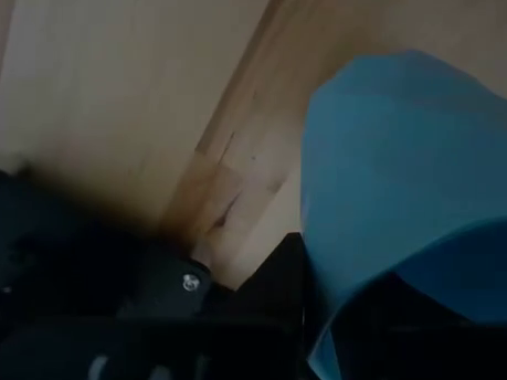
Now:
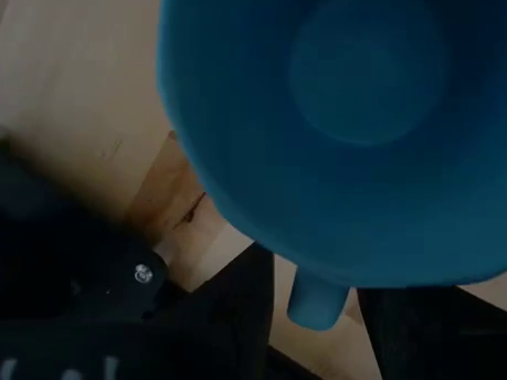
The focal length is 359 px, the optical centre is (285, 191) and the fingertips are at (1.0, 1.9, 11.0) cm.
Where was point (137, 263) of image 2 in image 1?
[183, 273]
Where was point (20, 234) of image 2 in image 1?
[64, 260]
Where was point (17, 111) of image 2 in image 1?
[35, 137]
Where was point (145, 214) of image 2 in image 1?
[177, 224]
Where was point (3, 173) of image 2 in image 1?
[37, 205]
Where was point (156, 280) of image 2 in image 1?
[203, 285]
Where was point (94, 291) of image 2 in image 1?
[143, 301]
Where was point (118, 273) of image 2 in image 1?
[161, 282]
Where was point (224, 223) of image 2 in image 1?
[256, 222]
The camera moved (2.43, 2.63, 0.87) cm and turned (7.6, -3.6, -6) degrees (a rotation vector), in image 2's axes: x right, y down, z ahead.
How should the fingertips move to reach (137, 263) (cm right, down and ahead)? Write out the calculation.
Match in image 1: (183, 273)
Lens distortion: small
Without the rotation = (183, 273) rotated by (-7.6, 3.6, 6) degrees = (193, 313)
Shift in x = 193 - 137 = 56 px
Pixels from centre = 193 - 285 = -92 px
Depth = (focal length · move right - pixels from centre · move ahead) / shift = (359 · 2.43 - (-92) · 0.87) / 56 = (872.37 - (-80.04)) / 56 = 952.41 / 56 = 17.0 cm
Right of the camera = (x - centre x) · depth / focal length = (137 - 285) · 17.0 / 359 = -7.0 cm
Down from the camera = (y - centre y) · depth / focal length = (263 - 191) · 17.0 / 359 = 3.4 cm
Offset = (right, down, depth) - fingertips = (-7.0, 3.4, 17.0) - (1.0, 1.9, 11.0) = (-8.0, 1.5, 6.0) cm
Is that point where the fingertips would close? no
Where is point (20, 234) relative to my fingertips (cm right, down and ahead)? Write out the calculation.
Match in image 1: (64, 260)
Lens distortion: small
Without the rotation = (64, 260) rotated by (-7.6, 3.6, 6) degrees = (80, 285)
Shift in x = 80 - 20 = 60 px
Pixels from centre = 80 - 285 = -205 px
Depth = (focal length · move right - pixels from centre · move ahead) / shift = (359 · 2.43 - (-205) · 0.87) / 60 = (872.37 - (-178.35)) / 60 = 1050.72 / 60 = 17.5 cm
Right of the camera ≈ -13.1 cm
Down from the camera ≈ 2.1 cm
Offset = (right, down, depth) - fingertips = (-13.1, 2.1, 17.5) - (1.0, 1.9, 11.0) = (-14.1, 0.2, 6.5) cm
Is that point where the fingertips would close? no
